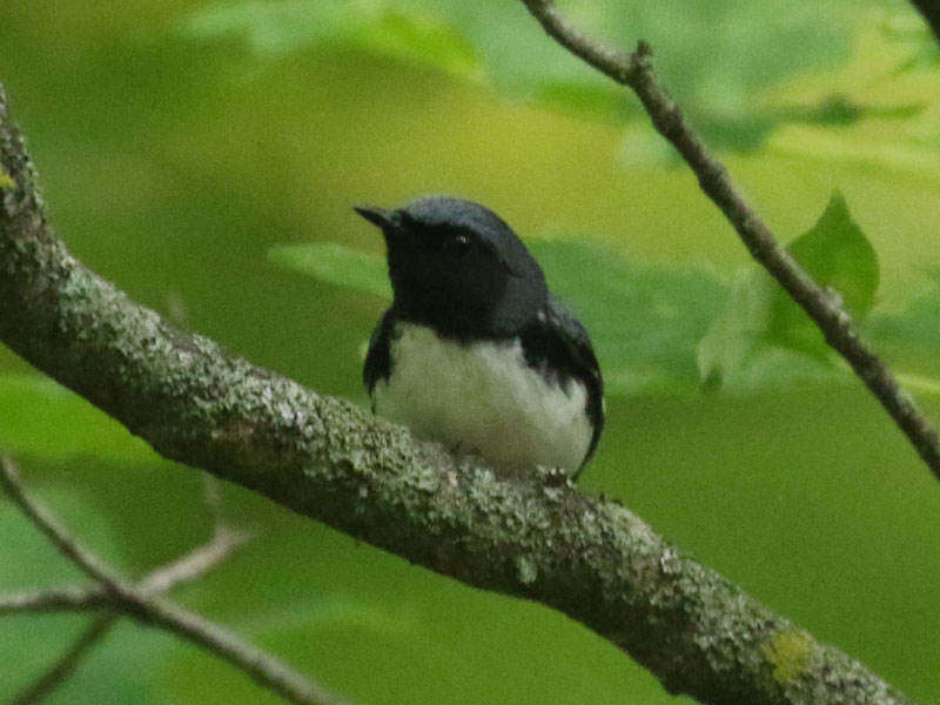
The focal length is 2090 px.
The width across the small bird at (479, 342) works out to 45 mm.
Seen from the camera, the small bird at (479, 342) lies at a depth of 435 mm.
